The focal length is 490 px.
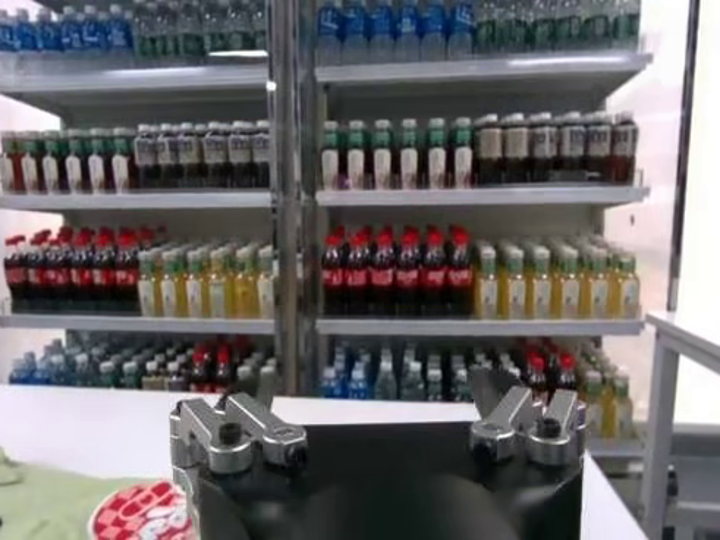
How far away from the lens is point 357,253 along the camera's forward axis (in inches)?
53.82

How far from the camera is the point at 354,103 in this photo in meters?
1.545

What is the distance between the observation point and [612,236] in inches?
63.22

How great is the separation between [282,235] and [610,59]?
972 millimetres

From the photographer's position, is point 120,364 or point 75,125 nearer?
point 120,364

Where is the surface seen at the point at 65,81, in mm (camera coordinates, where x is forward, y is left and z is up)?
(1415, 860, 549)

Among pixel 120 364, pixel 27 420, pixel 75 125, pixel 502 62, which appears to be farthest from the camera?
pixel 75 125

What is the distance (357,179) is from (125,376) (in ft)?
2.972

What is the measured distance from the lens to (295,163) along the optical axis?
123.9cm

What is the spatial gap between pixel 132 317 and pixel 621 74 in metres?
1.531

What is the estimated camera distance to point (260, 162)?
4.562ft

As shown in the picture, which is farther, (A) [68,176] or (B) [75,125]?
(B) [75,125]

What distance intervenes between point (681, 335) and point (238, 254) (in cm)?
110.9

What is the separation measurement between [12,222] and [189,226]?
97.4 centimetres

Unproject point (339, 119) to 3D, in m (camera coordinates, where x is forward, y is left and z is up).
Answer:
(1.570, 0.067, 0.483)

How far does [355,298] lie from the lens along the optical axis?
4.521 ft

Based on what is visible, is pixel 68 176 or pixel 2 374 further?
pixel 2 374

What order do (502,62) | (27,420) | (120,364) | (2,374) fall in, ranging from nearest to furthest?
(27,420)
(502,62)
(120,364)
(2,374)

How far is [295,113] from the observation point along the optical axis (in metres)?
1.224

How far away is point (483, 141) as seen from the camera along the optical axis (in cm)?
131.7

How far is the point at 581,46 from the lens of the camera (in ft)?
4.294

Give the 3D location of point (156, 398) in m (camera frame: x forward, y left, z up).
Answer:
(0.672, 0.284, -0.178)

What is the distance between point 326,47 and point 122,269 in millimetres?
867
